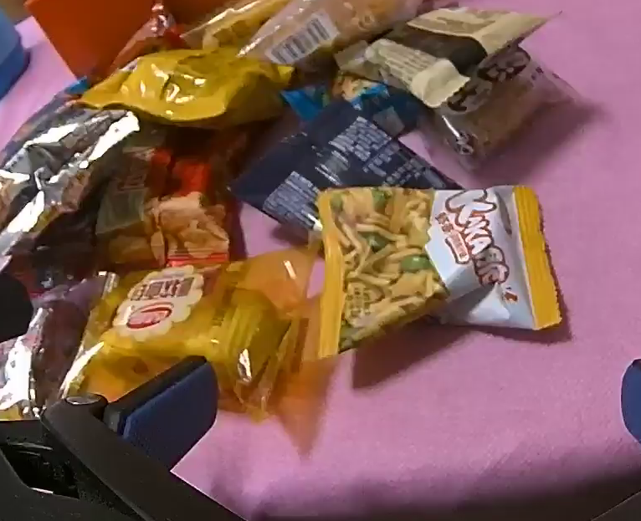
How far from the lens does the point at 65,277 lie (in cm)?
29.4

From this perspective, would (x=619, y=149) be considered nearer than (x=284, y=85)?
Yes

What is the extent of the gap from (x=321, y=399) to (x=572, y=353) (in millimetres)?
92

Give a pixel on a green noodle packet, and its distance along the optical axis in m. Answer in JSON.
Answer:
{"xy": [436, 262], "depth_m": 0.212}

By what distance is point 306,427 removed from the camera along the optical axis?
0.735ft

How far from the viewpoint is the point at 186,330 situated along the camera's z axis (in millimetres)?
214

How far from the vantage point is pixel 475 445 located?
0.196 metres

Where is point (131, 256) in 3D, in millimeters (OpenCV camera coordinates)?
(-93, -1, 298)

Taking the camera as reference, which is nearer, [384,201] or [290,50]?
[384,201]

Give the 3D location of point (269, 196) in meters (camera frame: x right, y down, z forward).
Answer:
(-0.022, -0.027, 0.261)

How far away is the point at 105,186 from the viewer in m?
0.299

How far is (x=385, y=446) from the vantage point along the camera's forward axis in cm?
20.8

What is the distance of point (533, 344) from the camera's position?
208mm

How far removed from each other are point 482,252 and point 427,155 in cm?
9.2

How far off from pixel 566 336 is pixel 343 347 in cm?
7.7

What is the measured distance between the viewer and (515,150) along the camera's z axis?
263 millimetres

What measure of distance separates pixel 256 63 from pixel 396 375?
0.164 m

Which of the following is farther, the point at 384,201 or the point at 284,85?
the point at 284,85
